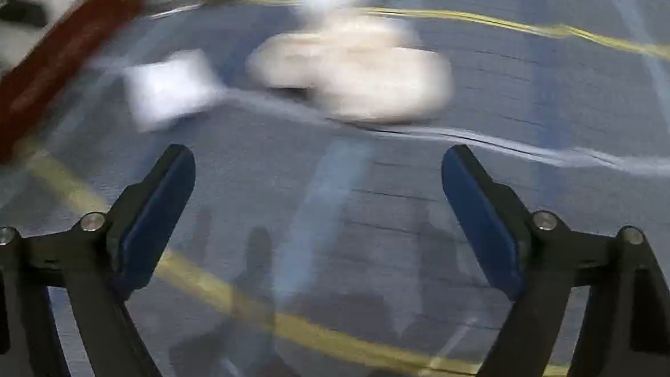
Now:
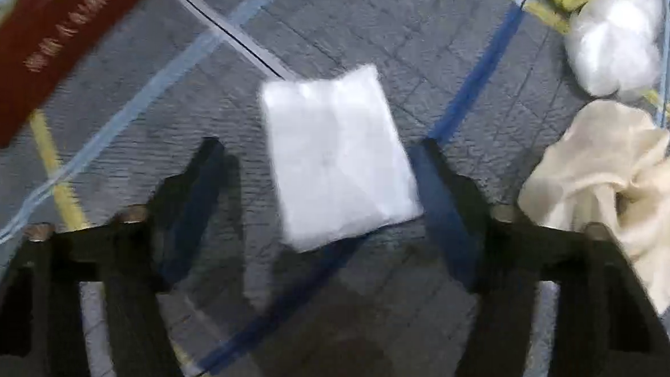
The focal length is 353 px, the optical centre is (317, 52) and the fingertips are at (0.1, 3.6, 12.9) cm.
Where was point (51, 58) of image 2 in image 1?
[28, 104]
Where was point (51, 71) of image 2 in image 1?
[28, 113]
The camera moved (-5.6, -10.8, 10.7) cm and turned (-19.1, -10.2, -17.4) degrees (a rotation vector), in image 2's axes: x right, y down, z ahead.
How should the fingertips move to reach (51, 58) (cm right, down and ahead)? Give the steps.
Same point in image 1: (28, 104)
Lens distortion: too large to triangulate
Estimated depth: about 14.6 cm
Right of the camera: about -14.0 cm
Down from the camera: about 0.3 cm
Offset = (right, down, depth) - fingertips = (-14.0, 0.3, 14.6) - (0.1, 3.6, 12.9) = (-14.1, -3.3, 1.7) cm
Would the fingertips close on that exact spot? no
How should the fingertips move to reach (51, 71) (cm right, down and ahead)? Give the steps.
Same point in image 1: (28, 113)
Lens distortion: too large to triangulate
Estimated depth: about 14.9 cm
Right of the camera: about -14.3 cm
Down from the camera: about 1.0 cm
Offset = (right, down, depth) - fingertips = (-14.3, 1.0, 14.9) - (0.1, 3.6, 12.9) = (-14.4, -2.6, 2.0) cm
Would the fingertips close on that exact spot? no
